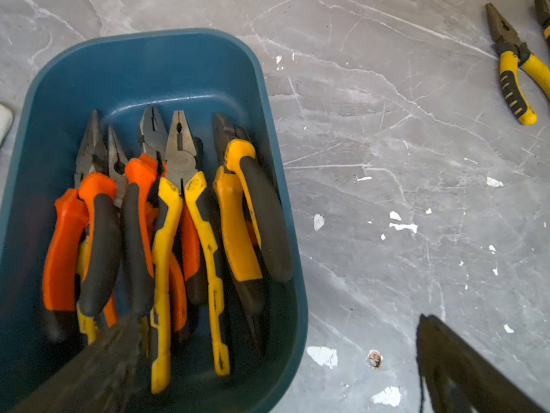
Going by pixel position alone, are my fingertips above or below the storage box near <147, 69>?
In the picture, the fingertips are below the storage box near <147, 69>.
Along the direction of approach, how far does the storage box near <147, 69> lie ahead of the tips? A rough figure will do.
The storage box near <147, 69>: 19 cm.
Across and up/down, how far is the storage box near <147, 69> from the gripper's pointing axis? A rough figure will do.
It's 11 cm left and 5 cm up.
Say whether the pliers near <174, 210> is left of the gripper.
Yes.
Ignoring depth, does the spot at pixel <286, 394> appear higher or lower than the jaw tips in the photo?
The spot at pixel <286, 394> is lower in the photo.
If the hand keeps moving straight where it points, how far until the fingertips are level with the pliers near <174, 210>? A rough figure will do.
Approx. 10 cm.
